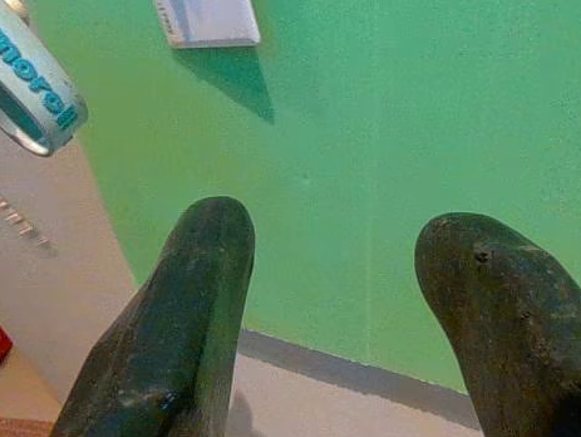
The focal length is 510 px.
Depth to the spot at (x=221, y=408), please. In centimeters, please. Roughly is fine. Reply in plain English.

Along the camera's viewing axis, the spot at (x=221, y=408) is 7 centimeters out.

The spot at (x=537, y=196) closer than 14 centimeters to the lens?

No

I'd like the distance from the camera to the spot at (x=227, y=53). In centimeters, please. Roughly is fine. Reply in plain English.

The spot at (x=227, y=53) is at a depth of 20 centimeters.

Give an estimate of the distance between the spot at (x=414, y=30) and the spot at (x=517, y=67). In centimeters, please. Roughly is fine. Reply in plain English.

Going straight from the spot at (x=414, y=30) to the spot at (x=517, y=67) covers 4 centimeters.

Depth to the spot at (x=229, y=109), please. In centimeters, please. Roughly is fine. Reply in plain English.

The spot at (x=229, y=109) lies at roughly 22 centimeters from the camera.

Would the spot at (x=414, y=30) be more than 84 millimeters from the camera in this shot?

Yes

